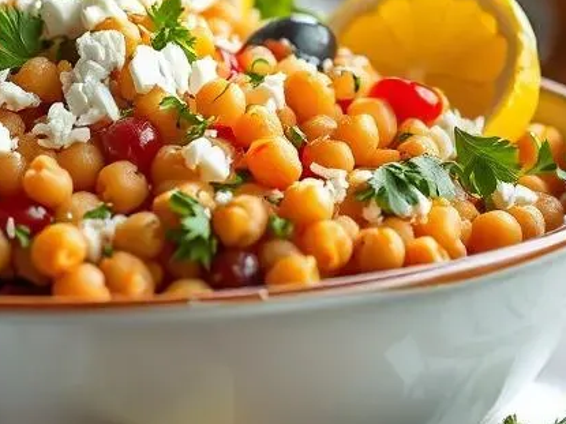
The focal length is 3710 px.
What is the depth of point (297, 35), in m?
0.89
